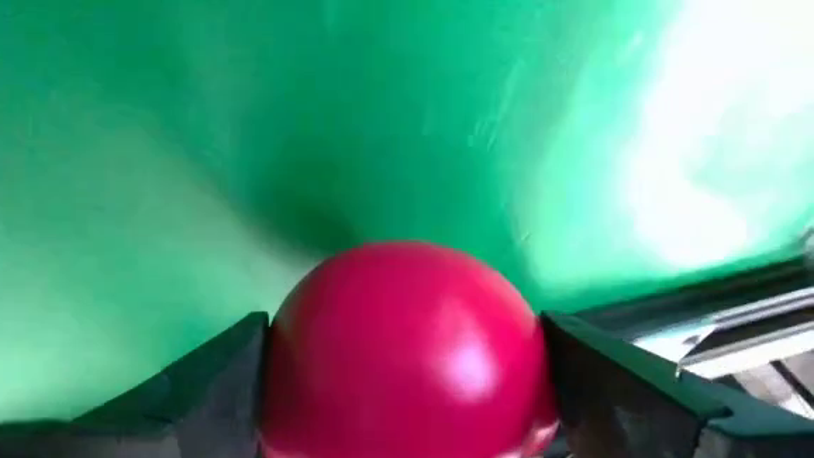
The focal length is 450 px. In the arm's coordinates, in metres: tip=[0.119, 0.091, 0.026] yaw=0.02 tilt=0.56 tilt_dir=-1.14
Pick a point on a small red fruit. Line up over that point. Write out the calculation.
Small red fruit: at (403, 374)
Going straight down, the gripper lands at: (418, 329)
Error right in the image ≈ -0.010 m
Error up in the image ≈ 0.019 m, after correcting for the viewing angle (in raw pixels, the point is below the landing spot)
Image right, in the arm's axes = (cos(yaw), sin(yaw)) = (cos(0.02), sin(0.02)) = (1.000, 0.020)
Image up, in the arm's axes = (-sin(yaw), cos(yaw)) = (-0.020, 1.000)
Move = error right × image right + error up × image up = -0.010 × (1.000, 0.020) + 0.019 × (-0.020, 1.000) = (-0.010, 0.019) m
Goal = tip + move = (0.119, 0.091) + (-0.010, 0.019) = (0.109, 0.110) m
Length of the move = √((-0.010)² + 0.019²) = 0.021 m
Already lined up (within 0.02 m)? 0.021 ≥ 0.02, so no
